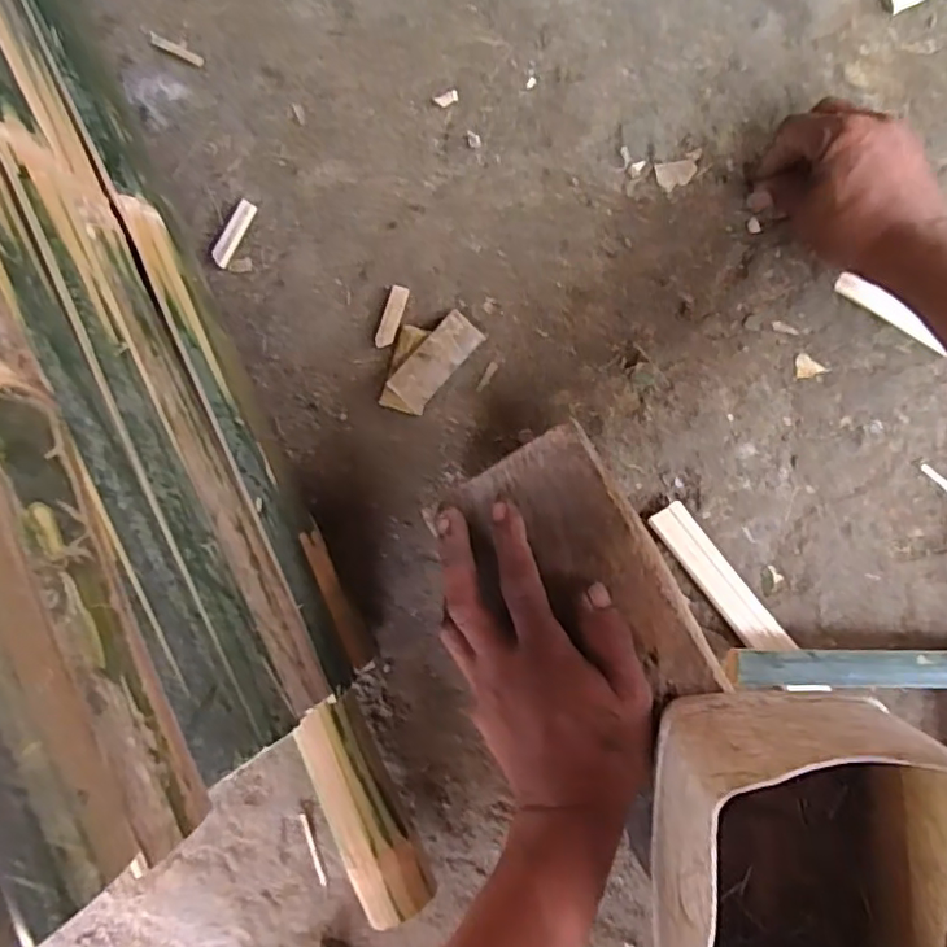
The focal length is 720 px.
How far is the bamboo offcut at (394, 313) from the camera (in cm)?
52.0
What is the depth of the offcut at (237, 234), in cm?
53.5
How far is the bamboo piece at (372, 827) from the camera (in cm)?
46.1
